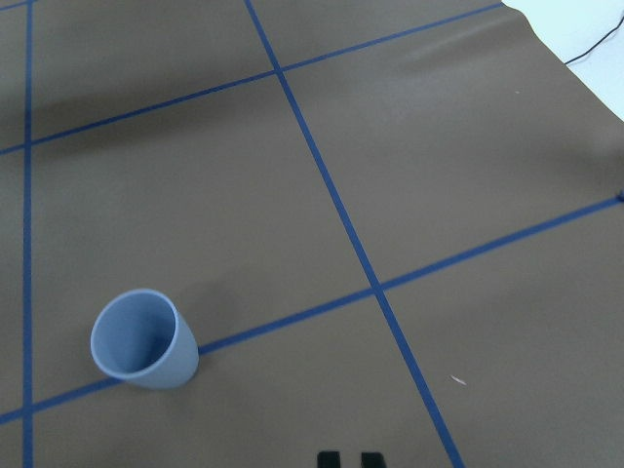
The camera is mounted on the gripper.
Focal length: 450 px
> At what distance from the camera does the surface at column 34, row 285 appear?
Estimated at 55.1 cm.
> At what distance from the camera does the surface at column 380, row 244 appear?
Estimated at 54.4 cm.
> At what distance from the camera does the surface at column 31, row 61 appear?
Estimated at 78.2 cm.
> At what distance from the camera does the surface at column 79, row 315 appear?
Estimated at 52.5 cm.
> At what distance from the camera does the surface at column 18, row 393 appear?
Estimated at 48.3 cm.
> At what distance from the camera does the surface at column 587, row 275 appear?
Estimated at 50.2 cm.
